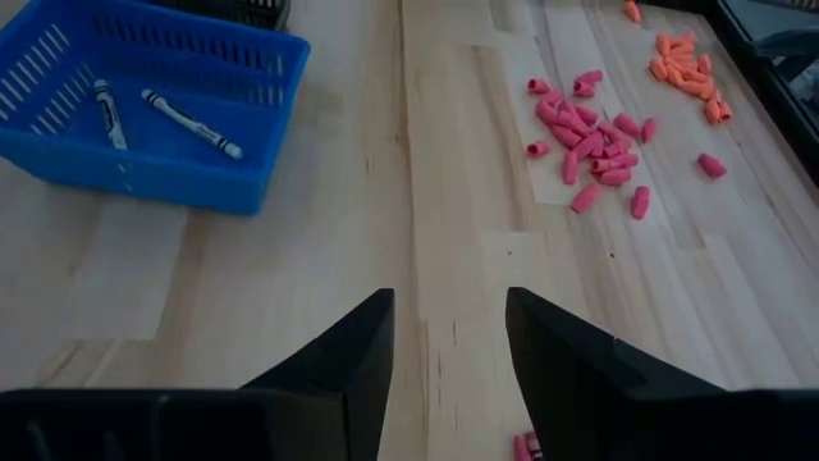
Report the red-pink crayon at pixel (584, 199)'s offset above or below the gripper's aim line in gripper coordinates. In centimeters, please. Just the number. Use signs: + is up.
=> -3.0
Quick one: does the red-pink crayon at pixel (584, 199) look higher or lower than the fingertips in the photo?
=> higher
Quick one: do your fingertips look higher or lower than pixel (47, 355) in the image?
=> higher
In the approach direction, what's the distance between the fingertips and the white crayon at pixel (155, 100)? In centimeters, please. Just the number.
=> 19.0
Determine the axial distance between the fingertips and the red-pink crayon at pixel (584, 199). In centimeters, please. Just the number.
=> 20.3
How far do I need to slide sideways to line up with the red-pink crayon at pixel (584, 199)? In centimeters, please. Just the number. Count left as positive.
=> -11.6
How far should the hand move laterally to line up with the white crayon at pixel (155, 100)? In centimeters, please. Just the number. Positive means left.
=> 18.2
